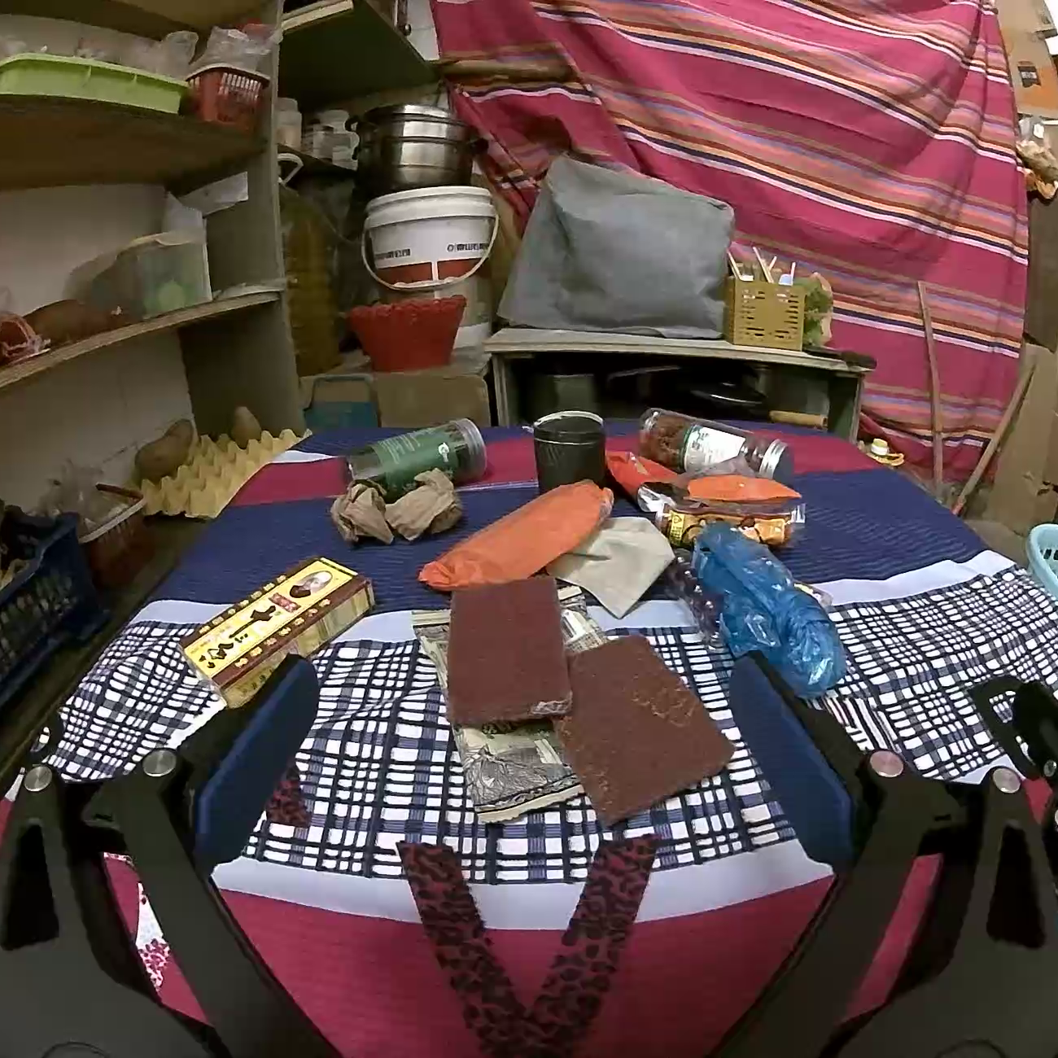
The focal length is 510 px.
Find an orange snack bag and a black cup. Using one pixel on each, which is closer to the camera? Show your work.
Orange snack bag: pixel (541, 531), depth ≈ 34.2 cm
Black cup: pixel (568, 439), depth ≈ 37.8 cm
Comparison: 34.2 < 37.8
Closer to the camera: orange snack bag
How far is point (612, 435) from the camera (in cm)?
54.8
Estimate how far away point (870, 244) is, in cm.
99.9
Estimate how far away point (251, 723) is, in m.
0.077
